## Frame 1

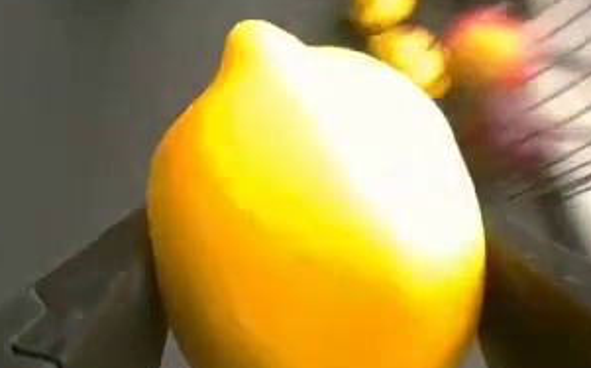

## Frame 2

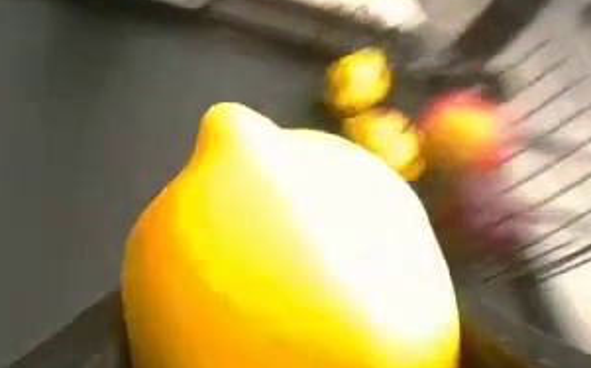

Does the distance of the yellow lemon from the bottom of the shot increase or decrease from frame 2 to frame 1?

increase

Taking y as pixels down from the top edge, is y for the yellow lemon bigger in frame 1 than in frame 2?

no

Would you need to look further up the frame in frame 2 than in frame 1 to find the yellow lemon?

no

